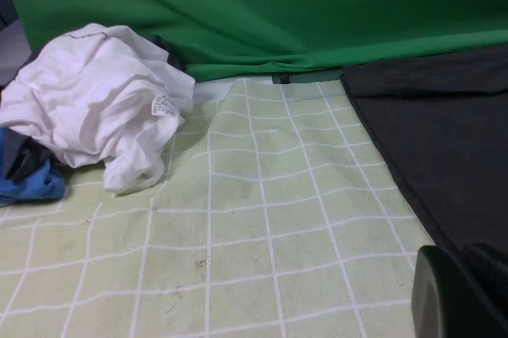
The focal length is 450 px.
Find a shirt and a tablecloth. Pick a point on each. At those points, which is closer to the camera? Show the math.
Shirt: pixel (482, 144), depth: about 42.2 cm
Tablecloth: pixel (258, 204), depth: about 38.1 cm
Comparison: 38.1 < 42.2
Closer to the camera: tablecloth
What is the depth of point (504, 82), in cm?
52.6
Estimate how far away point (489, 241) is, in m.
0.320
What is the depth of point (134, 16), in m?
0.592
